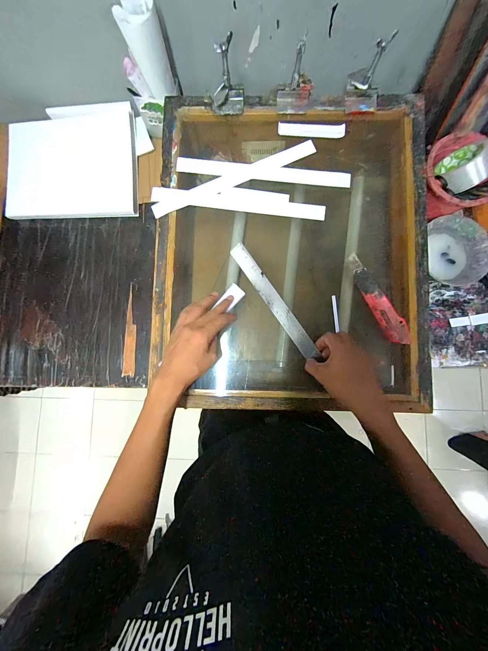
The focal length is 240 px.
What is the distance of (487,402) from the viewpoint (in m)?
1.29

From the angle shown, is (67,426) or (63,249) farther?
(67,426)

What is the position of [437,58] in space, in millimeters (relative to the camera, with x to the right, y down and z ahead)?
(356, -491, 447)

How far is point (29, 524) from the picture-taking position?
132.9 centimetres

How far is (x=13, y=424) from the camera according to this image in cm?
140.8

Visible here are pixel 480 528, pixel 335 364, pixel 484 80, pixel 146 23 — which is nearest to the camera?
pixel 335 364

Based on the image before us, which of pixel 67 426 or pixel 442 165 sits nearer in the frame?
pixel 442 165

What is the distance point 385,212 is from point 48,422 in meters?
1.86

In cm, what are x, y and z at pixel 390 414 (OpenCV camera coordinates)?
(20.2, 12.3, 33.3)

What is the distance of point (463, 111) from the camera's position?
51.8 cm

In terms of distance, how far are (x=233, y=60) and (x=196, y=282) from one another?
0.46 metres

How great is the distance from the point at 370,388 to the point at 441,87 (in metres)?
0.59

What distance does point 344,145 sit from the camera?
1.807ft

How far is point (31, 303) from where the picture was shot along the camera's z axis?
612 millimetres

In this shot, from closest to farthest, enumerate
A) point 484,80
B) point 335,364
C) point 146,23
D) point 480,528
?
point 335,364
point 146,23
point 484,80
point 480,528

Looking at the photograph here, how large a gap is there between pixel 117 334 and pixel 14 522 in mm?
1596

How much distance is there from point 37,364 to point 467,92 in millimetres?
1134

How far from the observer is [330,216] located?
0.57m

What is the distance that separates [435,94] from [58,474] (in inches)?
83.28

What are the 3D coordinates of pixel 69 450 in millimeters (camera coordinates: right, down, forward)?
(-981, 702, 1364)

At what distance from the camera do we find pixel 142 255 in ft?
2.05

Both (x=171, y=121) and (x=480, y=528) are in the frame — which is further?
(x=480, y=528)

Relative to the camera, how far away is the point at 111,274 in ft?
2.02
